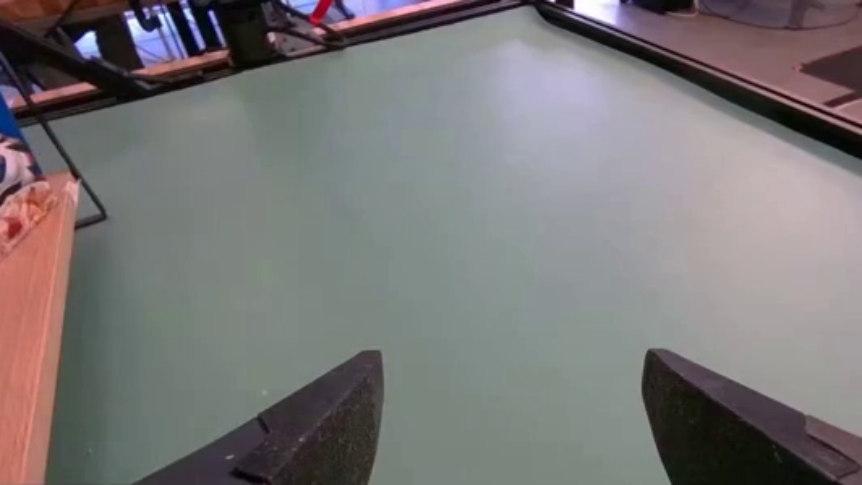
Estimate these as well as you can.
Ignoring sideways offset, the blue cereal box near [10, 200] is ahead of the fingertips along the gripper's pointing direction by 239 millimeters.
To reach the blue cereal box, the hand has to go left.
